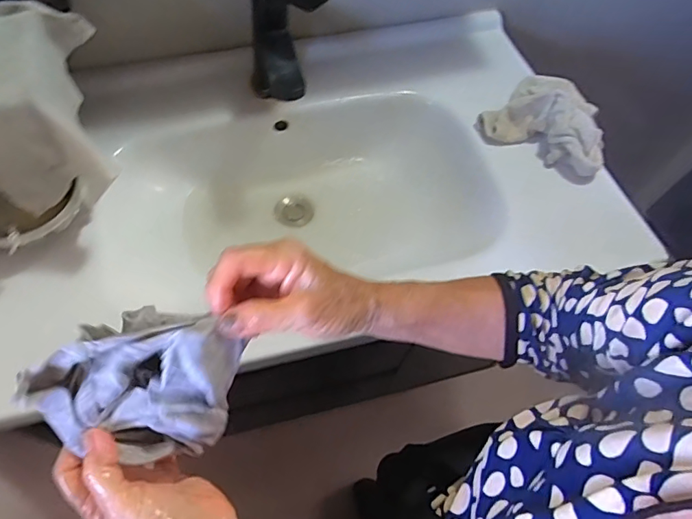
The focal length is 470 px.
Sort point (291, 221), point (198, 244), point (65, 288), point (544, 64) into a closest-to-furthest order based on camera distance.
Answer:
1. point (65, 288)
2. point (198, 244)
3. point (291, 221)
4. point (544, 64)

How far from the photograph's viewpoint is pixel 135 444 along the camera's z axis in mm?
312

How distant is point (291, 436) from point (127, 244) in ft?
2.507

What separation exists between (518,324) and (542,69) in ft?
3.032

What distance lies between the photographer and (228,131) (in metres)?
0.663

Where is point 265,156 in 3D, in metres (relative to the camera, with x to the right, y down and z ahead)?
(-0.124, -0.157, 0.707)

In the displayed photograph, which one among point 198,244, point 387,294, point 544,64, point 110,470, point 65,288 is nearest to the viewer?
point 110,470

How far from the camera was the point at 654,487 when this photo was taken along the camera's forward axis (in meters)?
0.219

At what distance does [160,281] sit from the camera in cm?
60.9

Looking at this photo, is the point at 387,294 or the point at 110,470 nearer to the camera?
the point at 110,470

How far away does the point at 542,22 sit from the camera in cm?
94.5

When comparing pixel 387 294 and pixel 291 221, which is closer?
pixel 387 294

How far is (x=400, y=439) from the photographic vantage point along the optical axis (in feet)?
3.971

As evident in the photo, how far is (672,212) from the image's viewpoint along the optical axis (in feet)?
5.226

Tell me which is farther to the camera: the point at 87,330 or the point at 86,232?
the point at 86,232

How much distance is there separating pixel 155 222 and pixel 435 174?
0.412m

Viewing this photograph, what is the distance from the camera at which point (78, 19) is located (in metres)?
0.468

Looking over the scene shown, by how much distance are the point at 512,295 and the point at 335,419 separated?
907mm

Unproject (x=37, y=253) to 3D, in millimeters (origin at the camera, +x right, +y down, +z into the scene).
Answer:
(-360, -7, 521)

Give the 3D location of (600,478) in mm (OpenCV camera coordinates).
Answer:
(122, 105, 248)

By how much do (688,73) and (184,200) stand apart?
122.7 centimetres

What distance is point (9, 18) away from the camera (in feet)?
1.376

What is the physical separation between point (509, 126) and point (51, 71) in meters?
0.580
